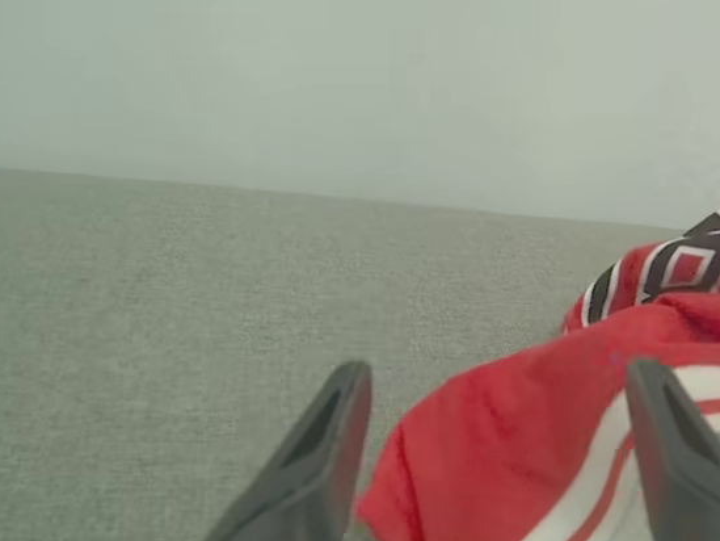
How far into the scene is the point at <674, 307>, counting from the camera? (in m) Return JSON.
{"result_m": 0.155}
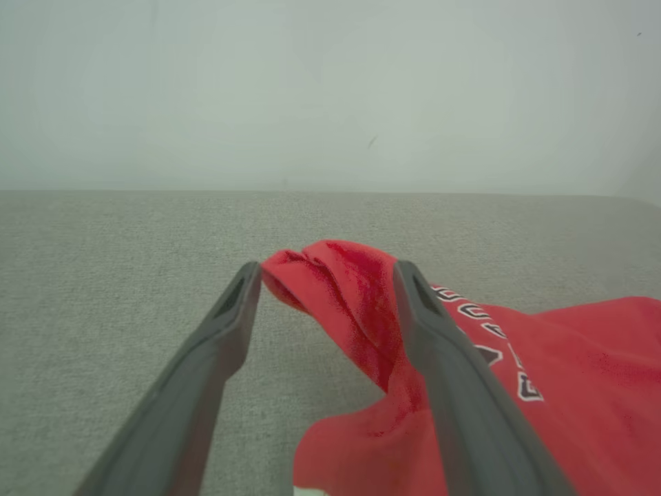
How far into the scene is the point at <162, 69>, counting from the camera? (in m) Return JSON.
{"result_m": 0.375}
